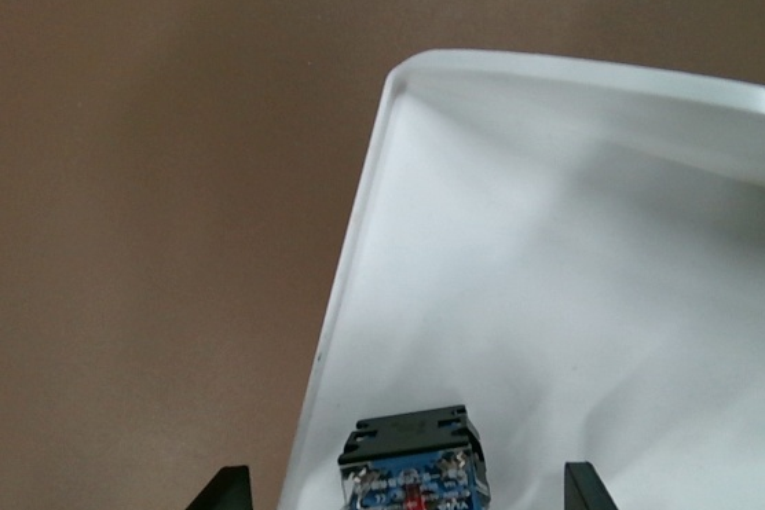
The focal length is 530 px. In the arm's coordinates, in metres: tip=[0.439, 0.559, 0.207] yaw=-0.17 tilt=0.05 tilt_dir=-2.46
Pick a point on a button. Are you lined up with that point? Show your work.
Button: pixel (413, 498)
Where the gripper would land: (408, 473)
Gap right in the image ≈ 0.004 m
Gap up in the image ≈ 0.006 m (measured in the arm's xy plane; from this camera angle, the point appears below the landing spot)
Image right, in the arm's axes = (cos(yaw), sin(yaw)) = (cos(-0.17), sin(-0.17)) = (0.986, -0.169)
Image up, in the arm's axes = (-sin(yaw), cos(yaw)) = (0.169, 0.986)
Move = gap right * image right + gap up * image up = 0.004 * (0.986, -0.169) + 0.006 * (0.169, 0.986) = (0.005, 0.005) m
Goal = tip + move = (0.439, 0.559) + (0.005, 0.005) = (0.444, 0.564) m
Distance to move = sqrt(0.005^2 + 0.005^2) = 0.007 m
Lined up (within 0.02 m)? 0.007 < 0.02, so yes
